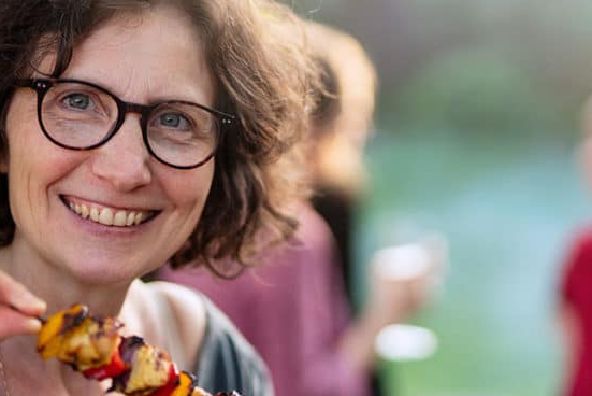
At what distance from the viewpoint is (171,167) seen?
1492mm

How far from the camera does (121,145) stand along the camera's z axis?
1440 millimetres

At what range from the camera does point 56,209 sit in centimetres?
148

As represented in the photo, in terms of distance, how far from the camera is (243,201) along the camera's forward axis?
181 cm

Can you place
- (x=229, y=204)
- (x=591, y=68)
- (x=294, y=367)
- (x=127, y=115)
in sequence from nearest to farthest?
(x=127, y=115), (x=229, y=204), (x=294, y=367), (x=591, y=68)

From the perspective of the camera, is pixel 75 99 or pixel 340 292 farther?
pixel 340 292

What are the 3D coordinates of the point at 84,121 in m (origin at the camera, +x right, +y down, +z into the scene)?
(-0.28, -0.10, 1.45)

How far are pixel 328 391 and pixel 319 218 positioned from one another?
1.79 ft

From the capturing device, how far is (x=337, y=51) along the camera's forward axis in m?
3.16

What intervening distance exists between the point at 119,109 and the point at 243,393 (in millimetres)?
602

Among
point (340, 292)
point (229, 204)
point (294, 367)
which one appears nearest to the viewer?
point (229, 204)

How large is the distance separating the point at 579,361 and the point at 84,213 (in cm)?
256

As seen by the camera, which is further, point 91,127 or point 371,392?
point 371,392

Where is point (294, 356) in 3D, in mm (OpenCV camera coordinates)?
(-2, 411, 2816)

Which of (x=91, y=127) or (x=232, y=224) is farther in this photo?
(x=232, y=224)

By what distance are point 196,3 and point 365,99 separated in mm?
1846

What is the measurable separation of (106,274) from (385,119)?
625 centimetres

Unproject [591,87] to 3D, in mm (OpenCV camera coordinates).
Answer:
(2088, -780, 7542)

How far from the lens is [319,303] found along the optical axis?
116 inches

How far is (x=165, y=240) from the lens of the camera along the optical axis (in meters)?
1.55

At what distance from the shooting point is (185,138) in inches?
59.4

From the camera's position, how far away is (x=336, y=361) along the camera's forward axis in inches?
118

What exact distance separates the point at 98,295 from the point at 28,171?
21 centimetres
